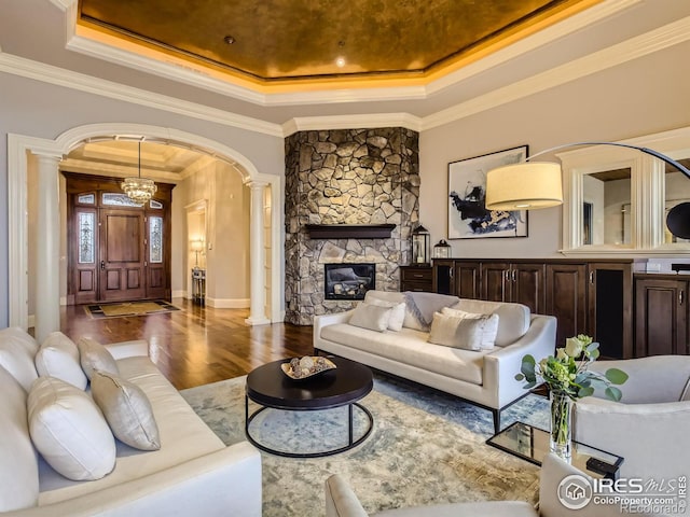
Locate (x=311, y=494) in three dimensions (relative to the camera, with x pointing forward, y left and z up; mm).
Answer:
(1940, 178, -1243)

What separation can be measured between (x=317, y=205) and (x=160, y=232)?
577 cm

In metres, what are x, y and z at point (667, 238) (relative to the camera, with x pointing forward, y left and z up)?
(3.70, -3.23, 0.20)

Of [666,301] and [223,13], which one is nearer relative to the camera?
[666,301]

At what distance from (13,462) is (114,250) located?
9.53 metres

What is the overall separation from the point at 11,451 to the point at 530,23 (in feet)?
17.4

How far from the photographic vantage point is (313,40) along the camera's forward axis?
4.46 meters

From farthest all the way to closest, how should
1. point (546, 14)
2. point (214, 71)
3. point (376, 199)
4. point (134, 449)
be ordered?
point (376, 199) → point (214, 71) → point (546, 14) → point (134, 449)

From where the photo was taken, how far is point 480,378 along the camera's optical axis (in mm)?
2662

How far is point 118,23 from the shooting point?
409cm

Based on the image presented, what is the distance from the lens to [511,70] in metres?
4.52

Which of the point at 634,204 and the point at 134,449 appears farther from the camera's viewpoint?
the point at 634,204

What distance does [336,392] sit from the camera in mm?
2330

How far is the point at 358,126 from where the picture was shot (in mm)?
6125

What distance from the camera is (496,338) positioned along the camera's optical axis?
3127mm

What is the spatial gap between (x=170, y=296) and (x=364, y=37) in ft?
27.0

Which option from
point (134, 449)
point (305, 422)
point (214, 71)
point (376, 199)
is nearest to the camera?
point (134, 449)

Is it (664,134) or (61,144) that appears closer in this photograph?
(664,134)

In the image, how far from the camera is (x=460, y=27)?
13.9ft

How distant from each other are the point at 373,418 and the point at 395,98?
4431 millimetres

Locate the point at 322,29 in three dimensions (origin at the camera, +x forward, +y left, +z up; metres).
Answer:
(4.25, 0.25, 2.63)

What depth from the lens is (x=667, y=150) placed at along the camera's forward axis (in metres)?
3.67

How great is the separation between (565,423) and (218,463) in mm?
1423
